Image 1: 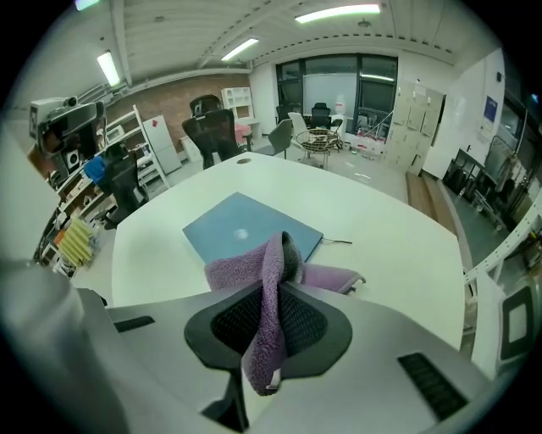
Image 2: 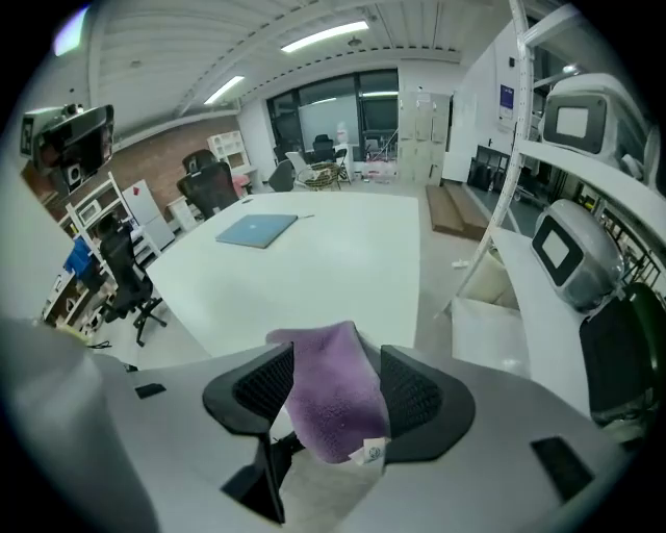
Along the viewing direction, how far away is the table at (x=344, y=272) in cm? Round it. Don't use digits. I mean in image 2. twenty-six centimetres
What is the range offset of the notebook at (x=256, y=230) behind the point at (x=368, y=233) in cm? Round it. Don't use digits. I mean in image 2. six centimetres
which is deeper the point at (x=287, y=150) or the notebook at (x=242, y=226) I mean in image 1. the point at (x=287, y=150)
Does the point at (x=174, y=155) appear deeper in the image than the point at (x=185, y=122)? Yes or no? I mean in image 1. yes
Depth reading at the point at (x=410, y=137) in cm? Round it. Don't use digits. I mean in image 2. two hundred twenty-three centimetres
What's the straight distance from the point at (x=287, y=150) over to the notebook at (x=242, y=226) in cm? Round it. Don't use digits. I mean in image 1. three hundred seven centimetres
